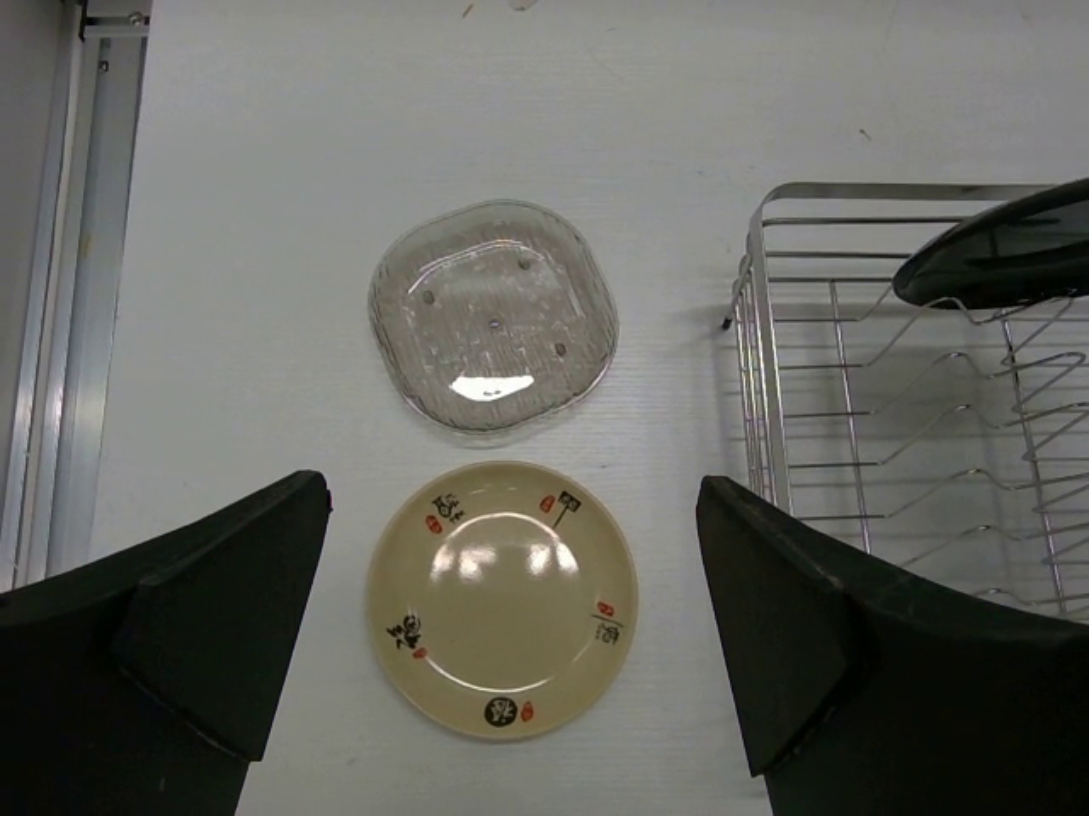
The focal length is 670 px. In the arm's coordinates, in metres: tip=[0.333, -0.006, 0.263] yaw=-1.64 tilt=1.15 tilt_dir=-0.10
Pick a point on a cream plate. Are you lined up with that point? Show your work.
Cream plate: at (504, 595)
Going straight down, the gripper lands at: (495, 556)
Gap right in the picture: about 0.006 m
Gap up in the picture: about -0.023 m
Picture right, in the arm's axes = (cos(yaw), sin(yaw)) = (cos(-1.64), sin(-1.64)) = (-0.069, -0.998)
Picture up, in the arm's axes = (-sin(yaw), cos(yaw)) = (0.998, -0.069)
Move = gap right * picture right + gap up * picture up = 0.006 * (-0.069, -0.998) + (-0.023) * (0.998, -0.069) = (-0.023, -0.004) m
Target = tip + move = (0.333, -0.006) + (-0.023, -0.004) = (0.310, -0.010) m
Distance to move = sqrt((-0.023)^2 + (-0.004)^2) = 0.023 m
Lined up (within 0.02 m)? 0.023 >= 0.02, so no
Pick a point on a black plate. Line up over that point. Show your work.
Black plate: at (1018, 254)
Going straight down, the gripper lands at: (495, 556)
Gap right in the picture: about 0.237 m
Gap up in the picture: about 0.129 m
Picture right, in the arm's axes = (cos(yaw), sin(yaw)) = (cos(-1.64), sin(-1.64)) = (-0.069, -0.998)
Picture up, in the arm's axes = (-sin(yaw), cos(yaw)) = (0.998, -0.069)
Move = gap right * picture right + gap up * picture up = 0.237 * (-0.069, -0.998) + 0.129 * (0.998, -0.069) = (0.112, -0.245) m
Target = tip + move = (0.333, -0.006) + (0.112, -0.245) = (0.445, -0.251) m
Distance to move = sqrt(0.112^2 + (-0.245)^2) = 0.269 m
Already lined up (within 0.02 m)? 0.269 >= 0.02, so no
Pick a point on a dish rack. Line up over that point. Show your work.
Dish rack: at (921, 434)
Going straight down, the gripper lands at: (495, 556)
Gap right in the picture: about 0.267 m
Gap up in the picture: about 0.076 m
Picture right, in the arm's axes = (cos(yaw), sin(yaw)) = (cos(-1.64), sin(-1.64)) = (-0.069, -0.998)
Picture up, in the arm's axes = (-sin(yaw), cos(yaw)) = (0.998, -0.069)
Move = gap right * picture right + gap up * picture up = 0.267 * (-0.069, -0.998) + 0.076 * (0.998, -0.069) = (0.057, -0.272) m
Target = tip + move = (0.333, -0.006) + (0.057, -0.272) = (0.390, -0.278) m
Distance to move = sqrt(0.057^2 + (-0.272)^2) = 0.278 m
Already lined up (within 0.02 m)? 0.278 >= 0.02, so no
